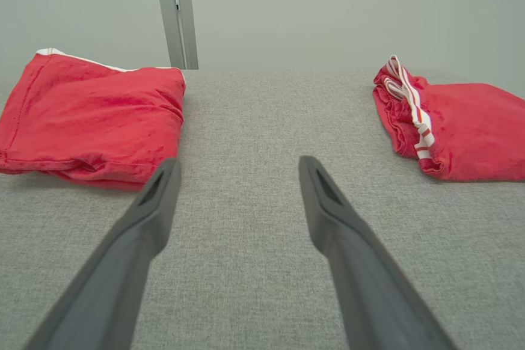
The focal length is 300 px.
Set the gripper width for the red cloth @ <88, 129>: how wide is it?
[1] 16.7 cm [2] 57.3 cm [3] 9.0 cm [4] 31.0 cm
1
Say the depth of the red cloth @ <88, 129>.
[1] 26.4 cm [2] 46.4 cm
1
